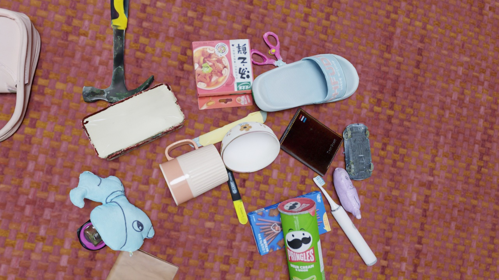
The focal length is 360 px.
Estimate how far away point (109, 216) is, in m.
0.608
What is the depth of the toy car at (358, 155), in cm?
75.8
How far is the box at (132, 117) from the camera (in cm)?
65.3
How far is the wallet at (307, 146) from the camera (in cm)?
75.0
